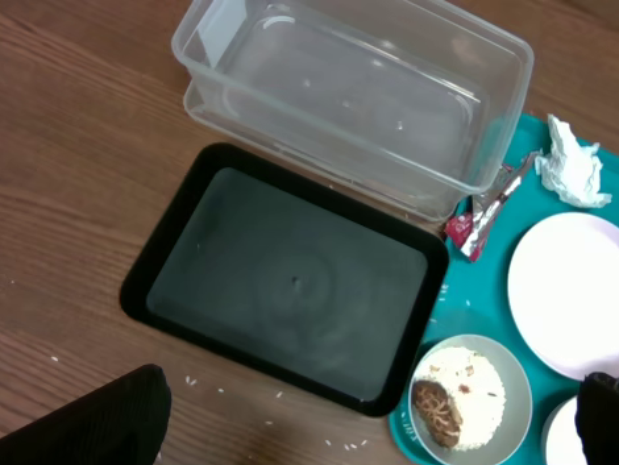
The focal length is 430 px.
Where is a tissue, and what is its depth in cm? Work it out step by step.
Location: (568, 169)
Edges: (557, 192), (587, 147)
Size in pixels = √((587 - 557)² + (192 - 147)²) = 54 px
Real size ≈ 6.1 cm
Depth = focal length × real size / size in pixels = 430 × 6.1 / 54 = 48.6 cm
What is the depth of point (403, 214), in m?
0.469
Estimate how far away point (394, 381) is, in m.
0.425
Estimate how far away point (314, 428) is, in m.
0.404
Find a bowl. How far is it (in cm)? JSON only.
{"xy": [515, 381], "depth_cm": 42.7}
